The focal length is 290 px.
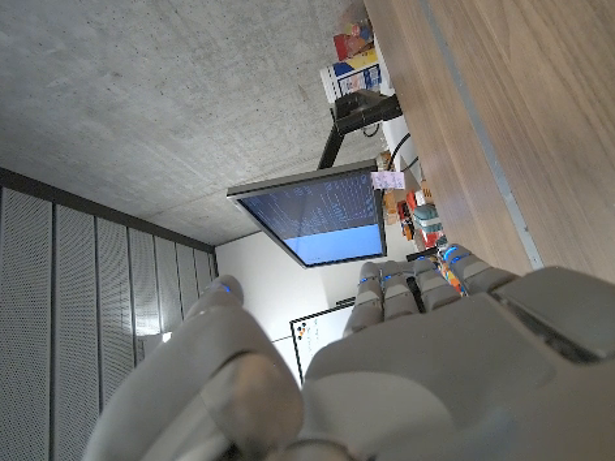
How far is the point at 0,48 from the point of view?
97.9 cm

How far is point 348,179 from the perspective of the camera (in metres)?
0.67

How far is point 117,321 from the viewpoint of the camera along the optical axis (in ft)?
5.48

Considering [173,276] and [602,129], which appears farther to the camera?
[173,276]

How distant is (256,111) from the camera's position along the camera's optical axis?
4.468ft

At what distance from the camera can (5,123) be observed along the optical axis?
47.52 inches

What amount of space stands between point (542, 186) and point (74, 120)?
153.2 centimetres

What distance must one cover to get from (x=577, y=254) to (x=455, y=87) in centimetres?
19.8

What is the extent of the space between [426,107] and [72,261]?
1.77 m

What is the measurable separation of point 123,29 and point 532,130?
3.839 feet

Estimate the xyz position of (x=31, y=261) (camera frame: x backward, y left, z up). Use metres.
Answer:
(-1.406, 1.186, -0.127)

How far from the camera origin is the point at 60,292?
4.812ft

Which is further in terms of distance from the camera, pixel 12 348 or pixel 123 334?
pixel 123 334

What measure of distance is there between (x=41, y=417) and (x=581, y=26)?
5.926ft

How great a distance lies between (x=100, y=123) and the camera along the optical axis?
127.7 centimetres

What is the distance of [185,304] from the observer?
7.068 ft

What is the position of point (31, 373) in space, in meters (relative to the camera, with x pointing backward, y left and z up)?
(-1.278, 1.094, -0.531)

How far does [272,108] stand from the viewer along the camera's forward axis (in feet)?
4.48

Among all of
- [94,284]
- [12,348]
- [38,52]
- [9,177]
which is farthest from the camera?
[94,284]

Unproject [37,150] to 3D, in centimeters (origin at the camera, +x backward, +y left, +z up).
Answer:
(-135.2, 110.5, 30.1)

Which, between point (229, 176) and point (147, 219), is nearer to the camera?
point (229, 176)

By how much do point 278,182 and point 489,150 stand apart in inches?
19.93

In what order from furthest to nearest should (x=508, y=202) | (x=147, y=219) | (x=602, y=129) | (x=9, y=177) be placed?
(x=147, y=219)
(x=9, y=177)
(x=508, y=202)
(x=602, y=129)
